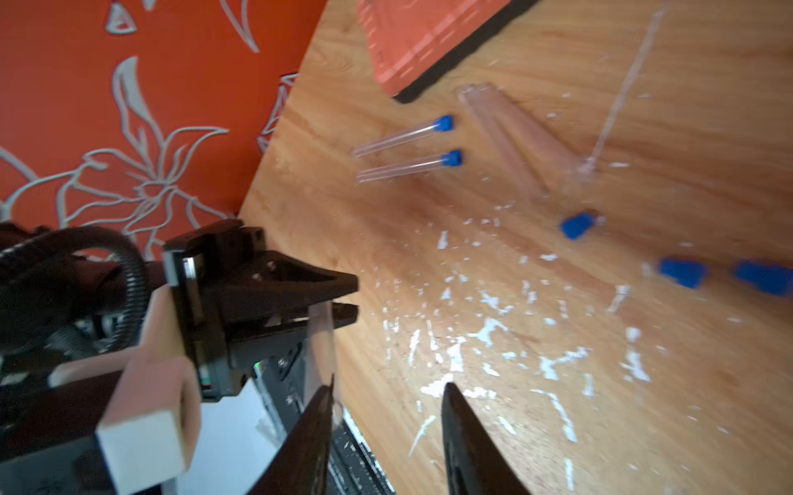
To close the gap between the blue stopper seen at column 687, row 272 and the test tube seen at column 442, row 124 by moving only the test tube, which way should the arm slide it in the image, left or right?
right
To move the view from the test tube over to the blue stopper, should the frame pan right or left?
right
